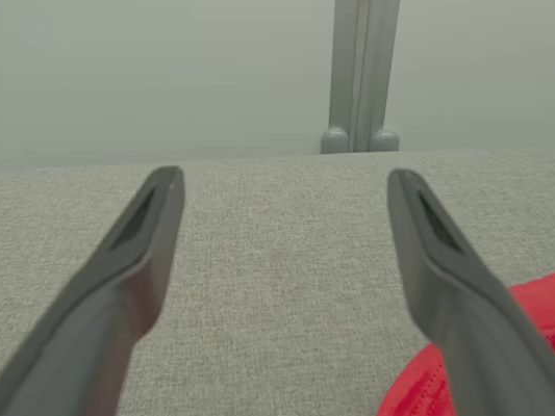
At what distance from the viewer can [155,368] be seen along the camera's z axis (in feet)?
0.732

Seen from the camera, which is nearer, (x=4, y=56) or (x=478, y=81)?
(x=4, y=56)

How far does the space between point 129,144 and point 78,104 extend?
0.279ft

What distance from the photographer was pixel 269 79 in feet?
2.170

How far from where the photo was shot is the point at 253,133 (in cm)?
70.6

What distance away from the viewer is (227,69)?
0.647 meters

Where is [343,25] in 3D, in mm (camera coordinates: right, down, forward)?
(85, -234, 628)

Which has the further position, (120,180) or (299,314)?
(120,180)

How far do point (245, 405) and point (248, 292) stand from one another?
6.1 cm

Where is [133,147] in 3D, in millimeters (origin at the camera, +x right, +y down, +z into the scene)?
(-198, -86, 698)

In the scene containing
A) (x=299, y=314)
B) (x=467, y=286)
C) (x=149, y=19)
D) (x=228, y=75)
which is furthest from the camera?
(x=228, y=75)

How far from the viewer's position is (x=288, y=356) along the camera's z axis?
0.752ft

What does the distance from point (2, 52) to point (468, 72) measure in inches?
23.62

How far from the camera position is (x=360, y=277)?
26.9 centimetres

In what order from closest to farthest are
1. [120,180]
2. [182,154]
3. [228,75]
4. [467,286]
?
[467,286]
[120,180]
[228,75]
[182,154]

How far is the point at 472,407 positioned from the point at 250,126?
64.2 centimetres

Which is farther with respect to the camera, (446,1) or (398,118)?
(398,118)

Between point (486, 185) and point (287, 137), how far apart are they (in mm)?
394

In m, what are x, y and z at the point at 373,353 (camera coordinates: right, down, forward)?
(0.042, 0.063, 0.230)

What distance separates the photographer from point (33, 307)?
25.4cm

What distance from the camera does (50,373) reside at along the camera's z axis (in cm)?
6.2

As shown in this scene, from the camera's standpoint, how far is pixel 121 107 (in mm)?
663

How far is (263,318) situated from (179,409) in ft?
0.186
